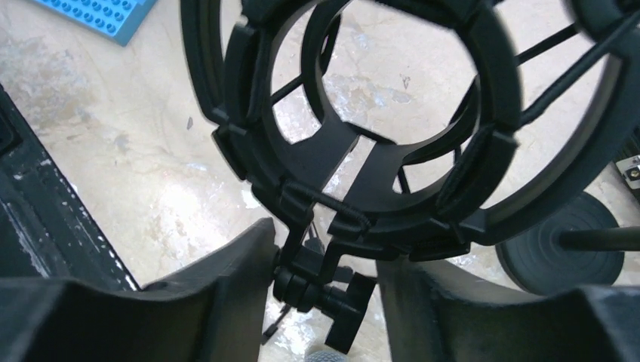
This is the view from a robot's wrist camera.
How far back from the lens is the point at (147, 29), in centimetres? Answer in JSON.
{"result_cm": 38.4}
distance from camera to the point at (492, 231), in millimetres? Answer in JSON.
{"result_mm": 77}
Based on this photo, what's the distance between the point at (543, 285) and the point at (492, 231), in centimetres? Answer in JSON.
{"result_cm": 27.5}
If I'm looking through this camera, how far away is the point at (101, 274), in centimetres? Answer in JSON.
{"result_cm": 32.6}
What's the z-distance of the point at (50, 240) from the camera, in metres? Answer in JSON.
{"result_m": 0.335}
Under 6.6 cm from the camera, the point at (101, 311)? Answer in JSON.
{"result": true}
